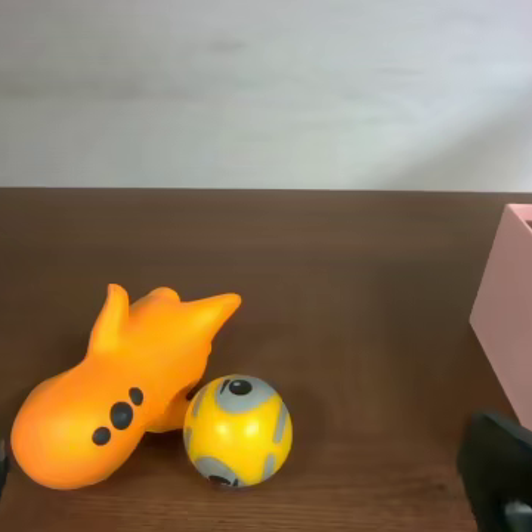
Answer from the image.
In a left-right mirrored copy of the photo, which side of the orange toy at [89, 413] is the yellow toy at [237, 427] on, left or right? left
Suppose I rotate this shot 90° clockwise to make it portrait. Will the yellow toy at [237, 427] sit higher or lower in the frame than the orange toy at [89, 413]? lower
